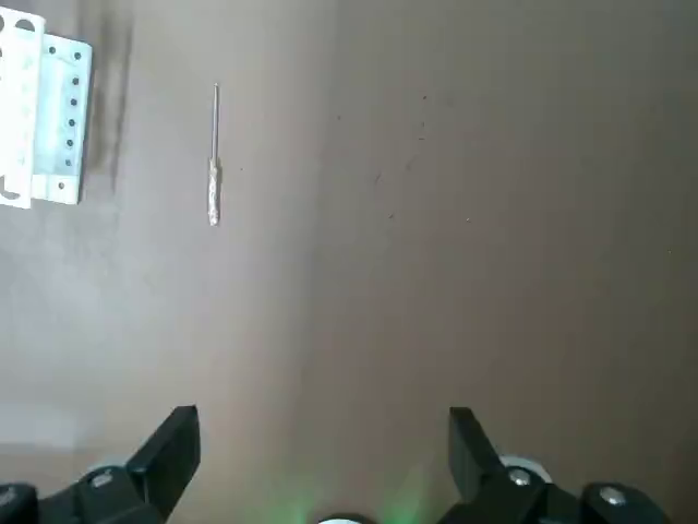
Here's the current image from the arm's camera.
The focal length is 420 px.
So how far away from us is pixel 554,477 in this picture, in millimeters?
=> It's roughly 688 mm from the lens.
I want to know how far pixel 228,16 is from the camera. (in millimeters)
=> Depth: 568 mm.
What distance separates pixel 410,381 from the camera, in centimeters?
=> It's about 65.8 cm away.
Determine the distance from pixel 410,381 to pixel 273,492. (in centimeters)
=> My estimate is 29.6 cm.
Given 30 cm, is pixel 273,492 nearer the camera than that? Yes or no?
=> no
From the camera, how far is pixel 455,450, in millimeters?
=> 131 mm.
